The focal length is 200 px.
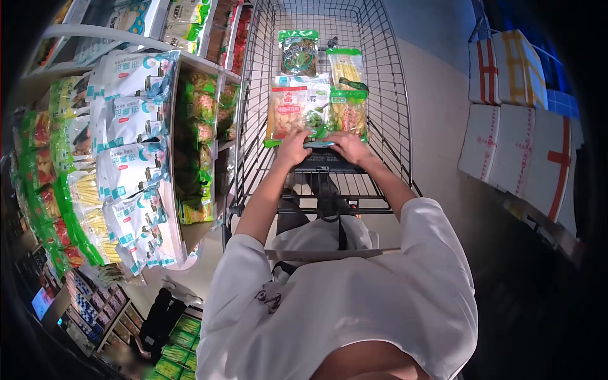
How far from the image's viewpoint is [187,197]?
0.868 meters

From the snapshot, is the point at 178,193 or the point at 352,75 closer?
the point at 352,75

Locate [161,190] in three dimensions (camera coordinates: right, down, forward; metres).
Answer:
(-0.479, -0.014, 0.592)

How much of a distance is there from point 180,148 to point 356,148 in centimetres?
71.9

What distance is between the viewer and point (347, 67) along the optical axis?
622 millimetres

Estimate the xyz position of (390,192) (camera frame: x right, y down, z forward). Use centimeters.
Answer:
(22.0, -0.3, 40.2)

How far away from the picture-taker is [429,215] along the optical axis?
0.967 feet

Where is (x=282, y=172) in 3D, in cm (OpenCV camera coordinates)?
(-2.5, -4.9, 43.5)

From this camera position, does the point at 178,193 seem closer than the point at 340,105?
No

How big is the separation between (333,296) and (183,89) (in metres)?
0.874

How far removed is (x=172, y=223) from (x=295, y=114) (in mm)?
608

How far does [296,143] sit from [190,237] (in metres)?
0.763

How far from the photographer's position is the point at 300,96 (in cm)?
61.0

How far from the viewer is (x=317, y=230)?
1.856ft

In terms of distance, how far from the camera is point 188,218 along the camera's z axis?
0.900 metres

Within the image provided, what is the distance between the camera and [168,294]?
1.992 meters

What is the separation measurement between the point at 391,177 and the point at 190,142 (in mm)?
795

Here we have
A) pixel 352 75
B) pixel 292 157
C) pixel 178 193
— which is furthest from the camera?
pixel 178 193

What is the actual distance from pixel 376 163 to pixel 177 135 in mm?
768

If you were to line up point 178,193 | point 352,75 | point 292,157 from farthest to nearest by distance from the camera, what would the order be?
point 178,193 > point 352,75 > point 292,157

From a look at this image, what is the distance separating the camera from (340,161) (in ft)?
1.985

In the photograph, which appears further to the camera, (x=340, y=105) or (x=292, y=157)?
(x=340, y=105)

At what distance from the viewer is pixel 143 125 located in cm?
40.9
